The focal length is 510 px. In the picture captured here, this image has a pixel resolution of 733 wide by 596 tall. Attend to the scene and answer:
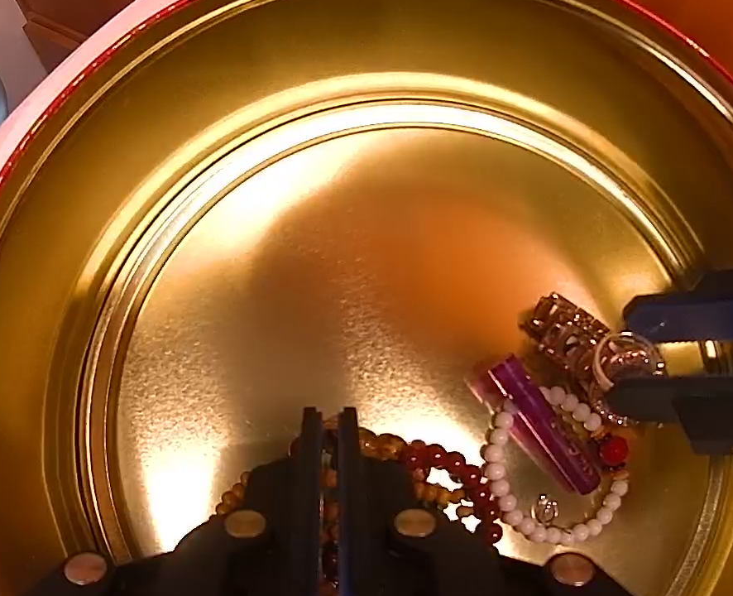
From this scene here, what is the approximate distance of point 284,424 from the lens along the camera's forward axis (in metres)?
0.159

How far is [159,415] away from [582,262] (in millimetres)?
166

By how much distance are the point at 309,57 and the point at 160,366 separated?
0.117 m

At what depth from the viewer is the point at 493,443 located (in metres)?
0.160

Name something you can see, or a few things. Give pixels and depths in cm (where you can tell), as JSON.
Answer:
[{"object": "white bead bracelet", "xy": [497, 477]}, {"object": "purple tube", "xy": [539, 429], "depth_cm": 15.8}, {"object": "round gold tin", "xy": [19, 337], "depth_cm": 10.9}, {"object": "gold link bracelet", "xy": [567, 325]}]

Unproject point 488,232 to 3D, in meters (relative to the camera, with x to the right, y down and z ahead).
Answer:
(0.046, -0.025, 0.187)

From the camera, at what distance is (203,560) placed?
6.6 cm

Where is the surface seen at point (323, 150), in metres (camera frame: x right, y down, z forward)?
(-0.016, -0.056, 0.185)

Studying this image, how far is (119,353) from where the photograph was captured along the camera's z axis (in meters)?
0.156

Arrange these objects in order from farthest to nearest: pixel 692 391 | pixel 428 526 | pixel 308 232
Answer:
1. pixel 308 232
2. pixel 692 391
3. pixel 428 526

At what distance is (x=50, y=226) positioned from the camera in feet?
0.374

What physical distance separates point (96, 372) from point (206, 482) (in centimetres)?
5.2

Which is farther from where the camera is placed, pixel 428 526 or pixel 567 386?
pixel 567 386

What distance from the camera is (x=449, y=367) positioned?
0.171m

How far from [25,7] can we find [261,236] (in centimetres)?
88.6

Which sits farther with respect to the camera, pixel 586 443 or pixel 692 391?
pixel 586 443

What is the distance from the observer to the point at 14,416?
0.351ft

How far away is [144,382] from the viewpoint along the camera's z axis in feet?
0.512
